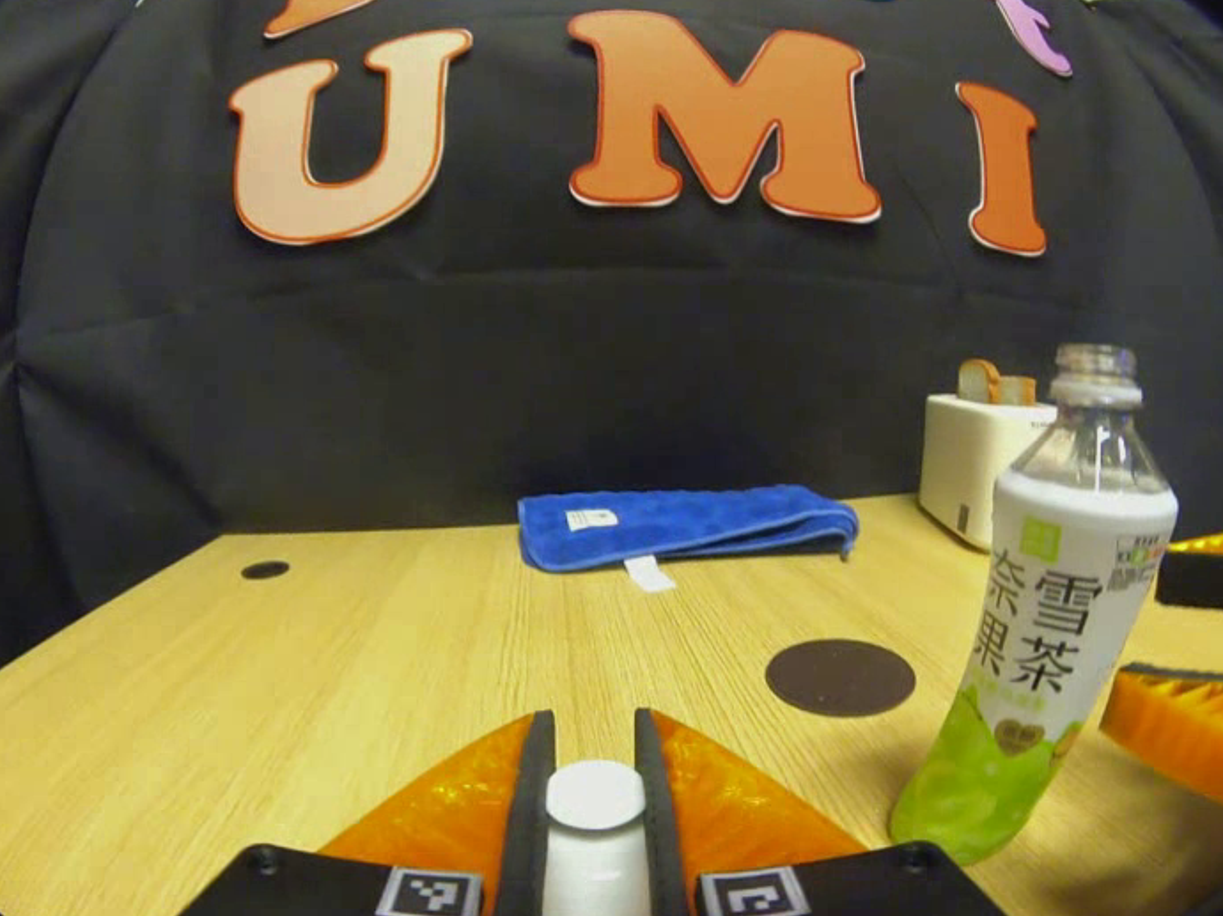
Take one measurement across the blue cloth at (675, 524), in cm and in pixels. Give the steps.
Real span: about 36.1 cm
Edge pixels: (519, 535), (854, 512)
Apparent span = sqrt((854 - 519)^2 + (535 - 512)^2) = 336 px
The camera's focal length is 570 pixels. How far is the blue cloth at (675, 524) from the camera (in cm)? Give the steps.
Distance from the camera = focal length * real span / apparent span = 570 * 36.1 / 336 = 61.2 cm
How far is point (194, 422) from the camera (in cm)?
59.9
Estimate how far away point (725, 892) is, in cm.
6.3
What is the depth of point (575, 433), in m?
0.645
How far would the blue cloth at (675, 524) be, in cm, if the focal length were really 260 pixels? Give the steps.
Distance from the camera = focal length * real span / apparent span = 260 * 36.1 / 336 = 27.9 cm
